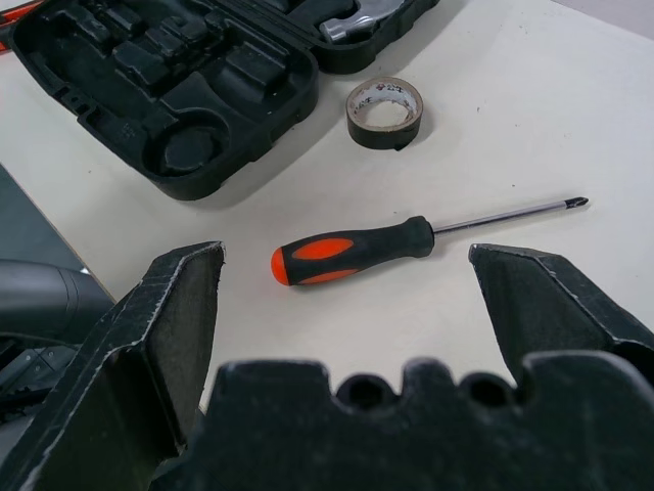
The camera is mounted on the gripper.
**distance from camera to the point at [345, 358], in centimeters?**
Around 21.5 centimeters.

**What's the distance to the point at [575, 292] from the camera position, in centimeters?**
About 6.7 centimeters from the camera.

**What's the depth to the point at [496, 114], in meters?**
0.259 meters, roughly.

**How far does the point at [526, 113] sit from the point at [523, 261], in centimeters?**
21.8 centimeters or so.

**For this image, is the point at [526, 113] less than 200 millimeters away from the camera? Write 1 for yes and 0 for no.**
0

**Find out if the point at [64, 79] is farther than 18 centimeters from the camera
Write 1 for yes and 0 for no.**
1

